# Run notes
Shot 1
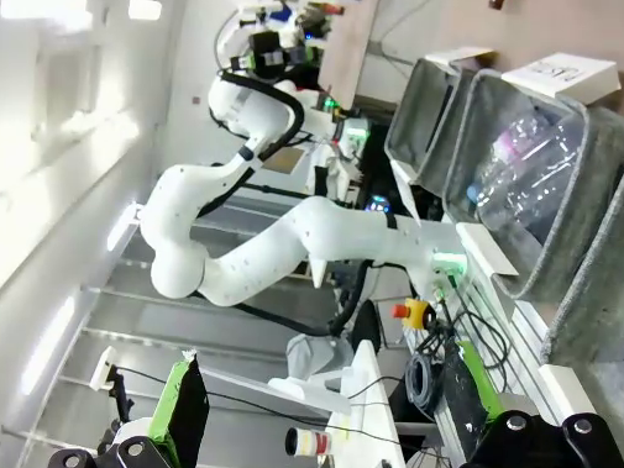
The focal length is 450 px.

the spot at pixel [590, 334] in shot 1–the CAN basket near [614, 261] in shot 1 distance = 3.2 inches
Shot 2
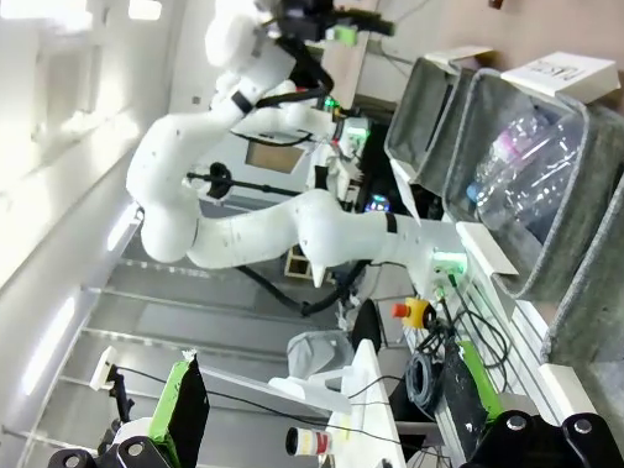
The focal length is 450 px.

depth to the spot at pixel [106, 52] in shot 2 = 127.4 inches
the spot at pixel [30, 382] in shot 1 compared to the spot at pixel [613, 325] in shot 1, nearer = the spot at pixel [613, 325] in shot 1
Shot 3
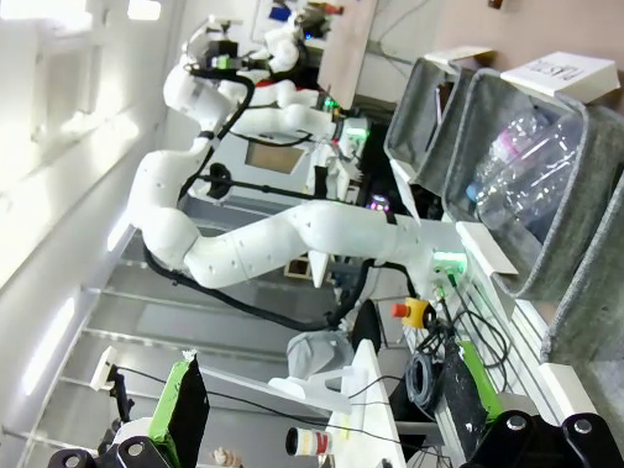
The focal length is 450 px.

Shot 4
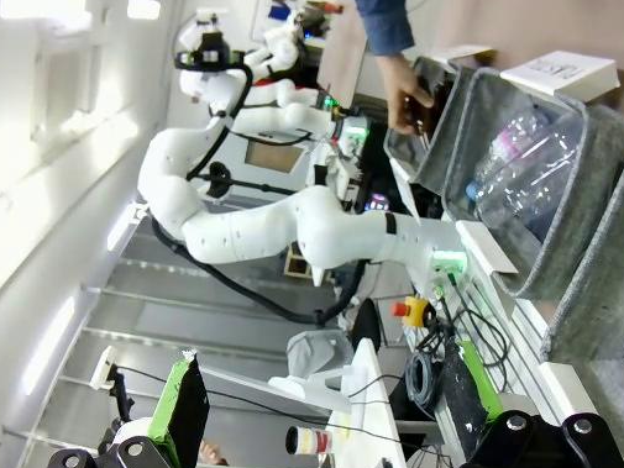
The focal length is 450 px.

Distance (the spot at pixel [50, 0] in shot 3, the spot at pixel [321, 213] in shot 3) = 98.0 inches
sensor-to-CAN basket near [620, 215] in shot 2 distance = 12.5 inches
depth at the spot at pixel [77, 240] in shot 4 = 135.7 inches
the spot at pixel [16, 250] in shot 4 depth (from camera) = 92.5 inches
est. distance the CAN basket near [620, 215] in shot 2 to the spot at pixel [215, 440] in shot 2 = 130.9 inches
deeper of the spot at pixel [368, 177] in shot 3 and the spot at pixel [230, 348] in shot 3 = the spot at pixel [230, 348] in shot 3
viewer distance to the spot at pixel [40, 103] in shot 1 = 94.0 inches
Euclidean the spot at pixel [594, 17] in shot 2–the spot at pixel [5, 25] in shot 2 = 100.4 inches
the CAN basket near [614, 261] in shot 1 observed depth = 13.4 inches
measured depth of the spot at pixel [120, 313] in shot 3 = 149.8 inches
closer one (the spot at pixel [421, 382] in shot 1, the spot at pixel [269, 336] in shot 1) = the spot at pixel [421, 382] in shot 1
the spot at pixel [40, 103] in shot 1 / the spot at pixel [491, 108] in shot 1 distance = 107.0 inches
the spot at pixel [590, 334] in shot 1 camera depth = 14.7 inches
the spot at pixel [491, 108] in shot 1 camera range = 24.4 inches
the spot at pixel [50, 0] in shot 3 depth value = 85.7 inches
